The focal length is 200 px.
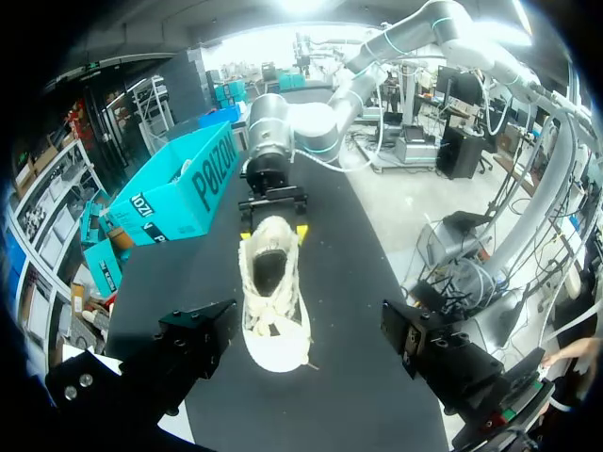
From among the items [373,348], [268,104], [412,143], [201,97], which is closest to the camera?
[373,348]

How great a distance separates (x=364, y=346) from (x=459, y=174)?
218.3 centimetres

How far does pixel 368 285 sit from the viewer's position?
32.7cm

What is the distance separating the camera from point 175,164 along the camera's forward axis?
64.1cm

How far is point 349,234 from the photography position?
16.37 inches

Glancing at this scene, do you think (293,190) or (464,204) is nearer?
(293,190)

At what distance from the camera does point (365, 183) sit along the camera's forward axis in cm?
174.5

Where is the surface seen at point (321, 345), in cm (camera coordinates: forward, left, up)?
(26.6, -2.3, -17.3)

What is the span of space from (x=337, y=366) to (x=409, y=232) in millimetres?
1270

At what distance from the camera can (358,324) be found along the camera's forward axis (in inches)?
11.11

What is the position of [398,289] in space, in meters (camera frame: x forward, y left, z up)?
(0.314, -0.160, -0.104)

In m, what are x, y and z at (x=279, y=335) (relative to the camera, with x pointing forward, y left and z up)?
(0.221, 0.034, -0.130)

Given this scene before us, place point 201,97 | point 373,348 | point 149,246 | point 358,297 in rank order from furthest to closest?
point 201,97
point 149,246
point 358,297
point 373,348

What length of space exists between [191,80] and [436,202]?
8.034 feet

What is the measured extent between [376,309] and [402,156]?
6.113 feet

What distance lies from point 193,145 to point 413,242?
1367 millimetres

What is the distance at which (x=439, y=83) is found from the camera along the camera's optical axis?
129.1 cm

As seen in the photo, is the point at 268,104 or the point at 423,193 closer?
the point at 268,104

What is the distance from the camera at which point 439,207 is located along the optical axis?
143.6 cm

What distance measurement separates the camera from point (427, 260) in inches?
38.56

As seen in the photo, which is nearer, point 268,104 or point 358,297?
point 358,297

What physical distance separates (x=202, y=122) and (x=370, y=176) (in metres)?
1.537

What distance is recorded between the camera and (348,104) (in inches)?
16.27
